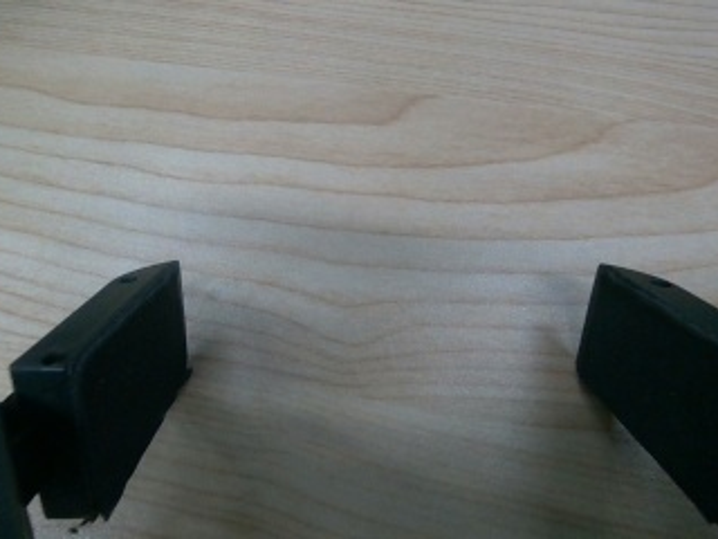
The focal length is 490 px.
### Pixel (x=627, y=108) and pixel (x=61, y=331): which is further from the camera?
pixel (x=627, y=108)

### What's the distance from my viewpoint to pixel (x=701, y=382) in m?
0.067

### is pixel (x=265, y=432) behind pixel (x=454, y=102) depth-wise
(Y/N)
N

### the depth at pixel (x=526, y=344) in m?
0.105

